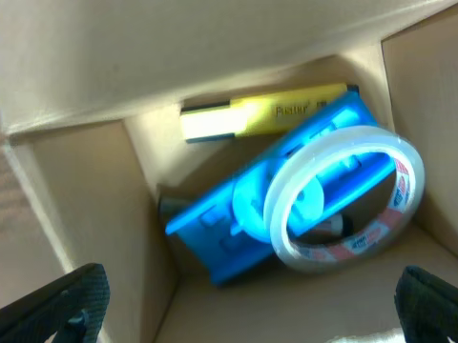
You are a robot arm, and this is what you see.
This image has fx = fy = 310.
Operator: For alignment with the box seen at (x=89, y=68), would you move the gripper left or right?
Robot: left
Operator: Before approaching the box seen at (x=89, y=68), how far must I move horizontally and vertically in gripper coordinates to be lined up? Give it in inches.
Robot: left: 2.4, up: 2.2
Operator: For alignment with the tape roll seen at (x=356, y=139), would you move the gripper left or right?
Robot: right
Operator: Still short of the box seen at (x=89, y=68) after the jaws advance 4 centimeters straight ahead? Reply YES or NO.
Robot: YES
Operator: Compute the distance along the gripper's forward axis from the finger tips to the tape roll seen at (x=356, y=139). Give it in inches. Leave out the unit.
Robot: 2.7
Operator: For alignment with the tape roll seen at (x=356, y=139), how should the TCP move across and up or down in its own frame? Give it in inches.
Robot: right: 2.0, up: 0.8
